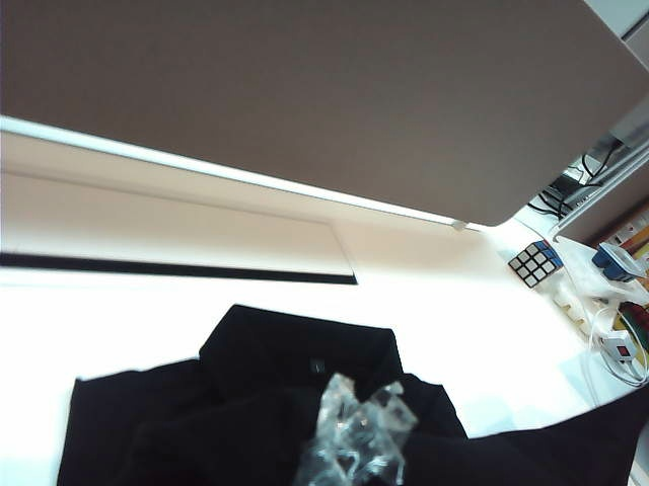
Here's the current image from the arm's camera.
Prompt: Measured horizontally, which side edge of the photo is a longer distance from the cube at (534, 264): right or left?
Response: Left

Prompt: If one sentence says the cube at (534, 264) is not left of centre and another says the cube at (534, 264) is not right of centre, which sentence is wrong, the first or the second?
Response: The second

